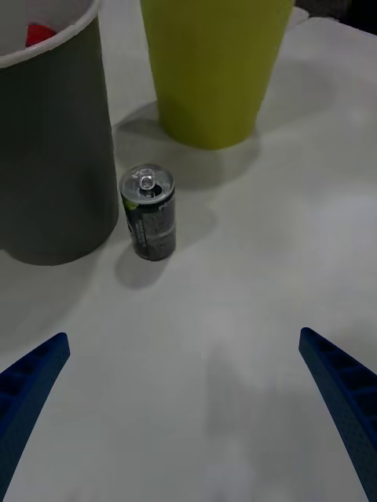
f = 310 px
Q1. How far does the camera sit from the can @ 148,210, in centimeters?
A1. 28.4 centimeters or so.

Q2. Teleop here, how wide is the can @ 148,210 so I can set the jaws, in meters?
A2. Looks like 0.048 meters.

